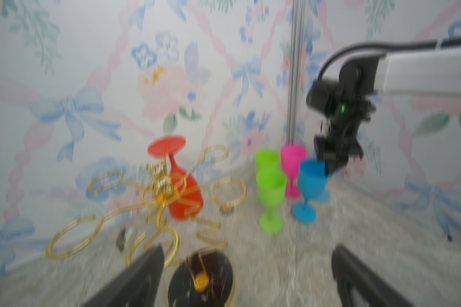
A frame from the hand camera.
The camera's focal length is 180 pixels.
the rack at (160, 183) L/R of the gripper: Left
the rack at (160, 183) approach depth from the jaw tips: 6.2 in
